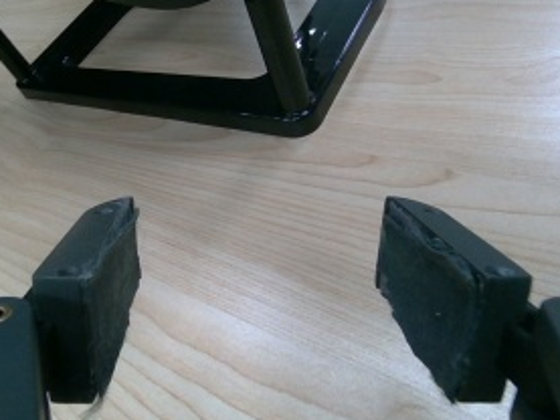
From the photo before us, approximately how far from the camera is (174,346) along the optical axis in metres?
0.181

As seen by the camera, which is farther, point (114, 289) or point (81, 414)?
point (81, 414)

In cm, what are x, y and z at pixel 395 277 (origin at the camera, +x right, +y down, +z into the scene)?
(2.5, 1.5, 10.0)

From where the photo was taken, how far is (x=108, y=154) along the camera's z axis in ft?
0.879

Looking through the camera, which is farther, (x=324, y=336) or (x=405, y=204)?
(x=324, y=336)

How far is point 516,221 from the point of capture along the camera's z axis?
0.178m

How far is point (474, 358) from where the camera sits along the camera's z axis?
77 mm

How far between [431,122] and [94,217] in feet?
0.571

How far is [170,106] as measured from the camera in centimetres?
26.2

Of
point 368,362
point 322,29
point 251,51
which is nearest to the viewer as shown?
point 368,362

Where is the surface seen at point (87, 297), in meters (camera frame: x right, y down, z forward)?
(-0.030, 0.014, 0.066)

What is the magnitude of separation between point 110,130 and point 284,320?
184 millimetres

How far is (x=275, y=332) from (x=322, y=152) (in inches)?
3.68

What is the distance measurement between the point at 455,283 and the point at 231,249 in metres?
0.135

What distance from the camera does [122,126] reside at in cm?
28.1

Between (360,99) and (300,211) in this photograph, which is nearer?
(300,211)

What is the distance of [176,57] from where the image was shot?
311 millimetres

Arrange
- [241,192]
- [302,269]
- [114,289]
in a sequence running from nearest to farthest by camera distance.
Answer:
[114,289], [302,269], [241,192]

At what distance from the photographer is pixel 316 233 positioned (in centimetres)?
19.6

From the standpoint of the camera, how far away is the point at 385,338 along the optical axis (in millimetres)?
164

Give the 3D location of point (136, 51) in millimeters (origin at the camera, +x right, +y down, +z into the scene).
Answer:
(-113, -125, 333)

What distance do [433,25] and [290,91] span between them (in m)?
0.101

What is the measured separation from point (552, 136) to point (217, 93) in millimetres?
164
